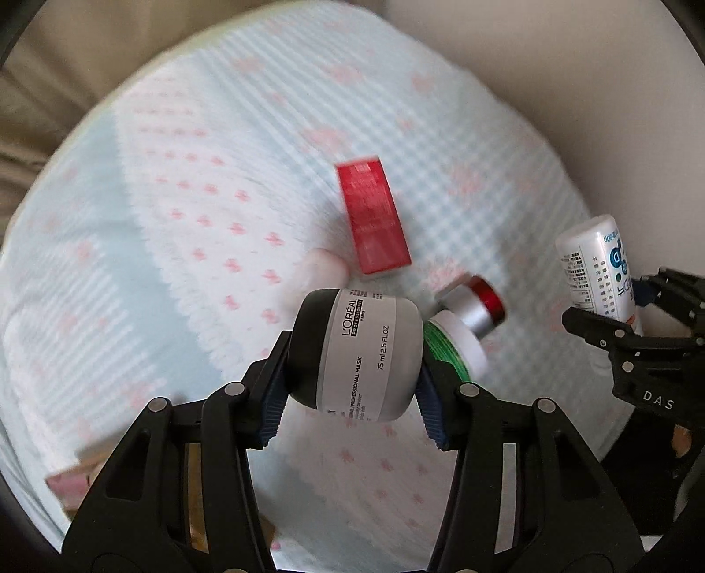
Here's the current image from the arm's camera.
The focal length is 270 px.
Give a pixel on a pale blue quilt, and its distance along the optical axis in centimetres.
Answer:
[176, 264], 24.7 centimetres
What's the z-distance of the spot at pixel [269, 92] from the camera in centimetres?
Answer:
29.4 centimetres
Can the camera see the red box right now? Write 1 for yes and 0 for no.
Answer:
1
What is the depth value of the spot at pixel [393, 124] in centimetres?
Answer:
29.1 centimetres
